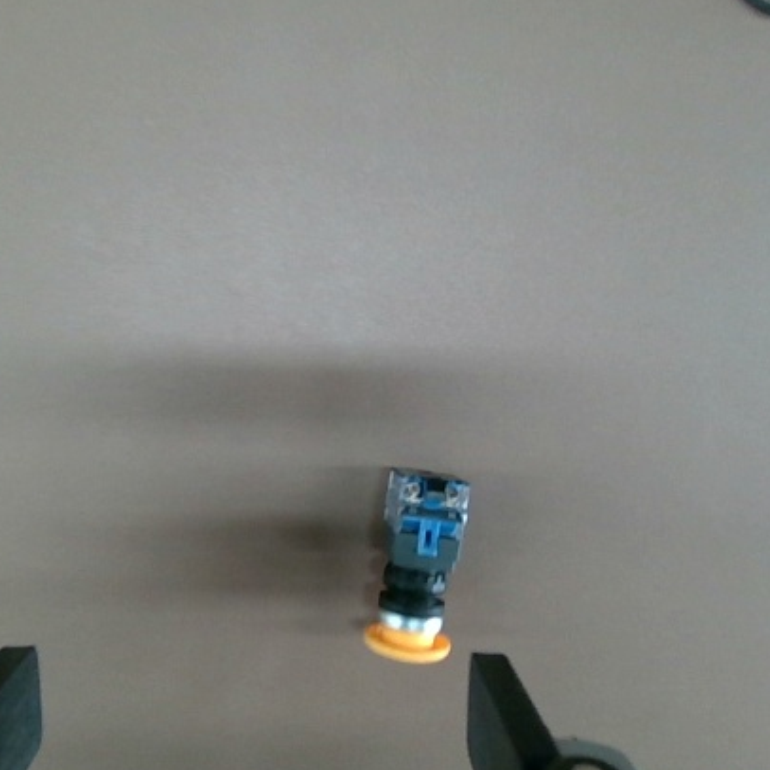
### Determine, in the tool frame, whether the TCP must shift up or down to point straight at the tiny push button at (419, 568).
down

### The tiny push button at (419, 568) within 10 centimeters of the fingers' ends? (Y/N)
N

